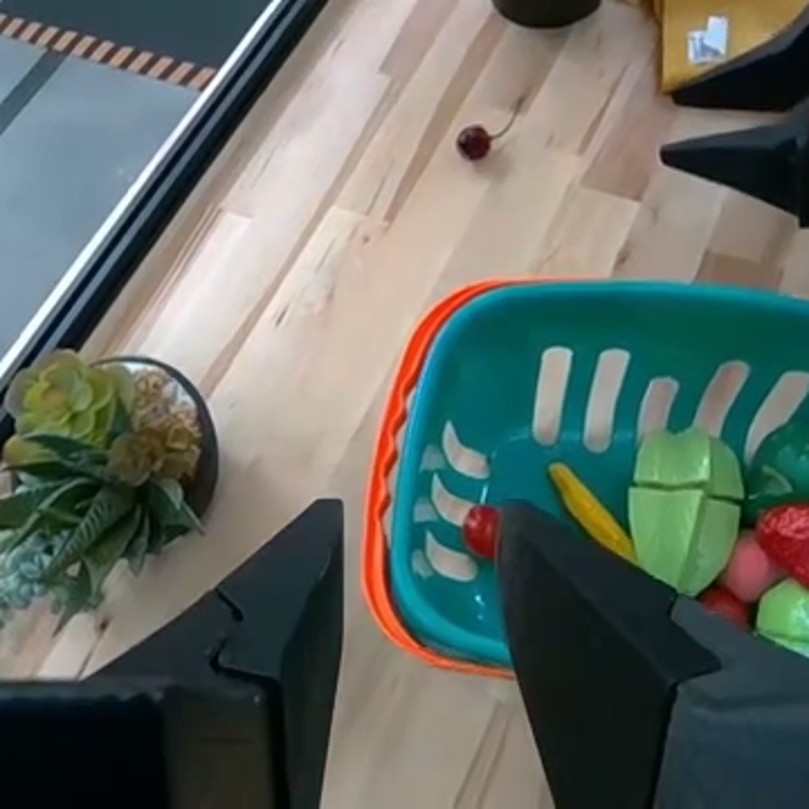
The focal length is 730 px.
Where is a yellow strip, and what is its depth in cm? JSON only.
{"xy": [594, 511], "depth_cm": 35.5}
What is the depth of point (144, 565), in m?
0.385
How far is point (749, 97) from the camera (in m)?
0.388
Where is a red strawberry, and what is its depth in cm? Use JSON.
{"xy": [801, 542], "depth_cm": 29.4}
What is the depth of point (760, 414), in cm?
35.4
